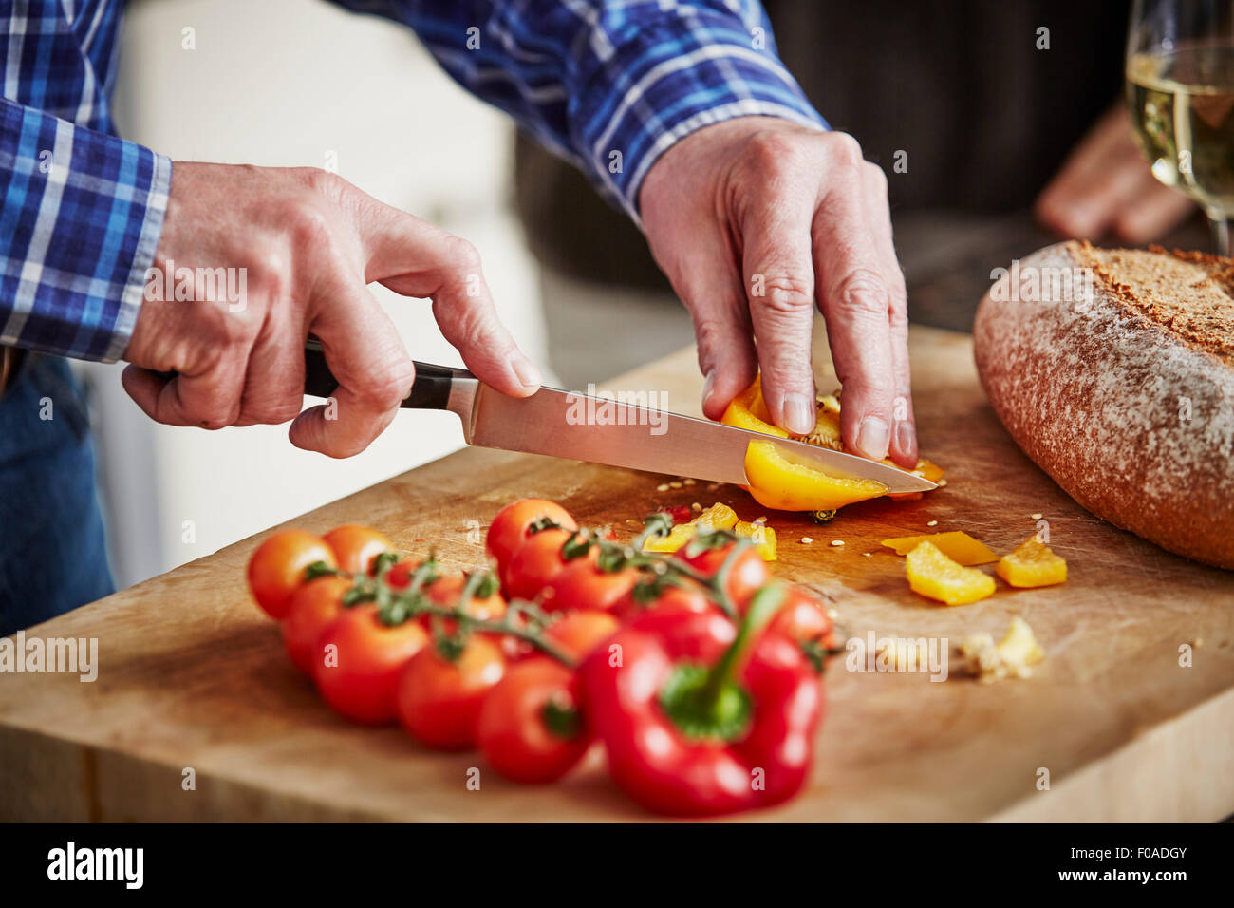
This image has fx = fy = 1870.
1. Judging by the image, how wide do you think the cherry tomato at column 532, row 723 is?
4.1 cm
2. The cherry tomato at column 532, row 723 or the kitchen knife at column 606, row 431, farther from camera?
the kitchen knife
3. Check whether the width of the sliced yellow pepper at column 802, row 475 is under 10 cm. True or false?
true
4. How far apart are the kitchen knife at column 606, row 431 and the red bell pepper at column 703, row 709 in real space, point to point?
24.2 cm
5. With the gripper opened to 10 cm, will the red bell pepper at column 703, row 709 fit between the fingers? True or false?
true
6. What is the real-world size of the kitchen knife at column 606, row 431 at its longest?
27.5 cm
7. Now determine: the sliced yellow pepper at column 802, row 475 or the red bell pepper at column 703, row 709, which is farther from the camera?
the sliced yellow pepper
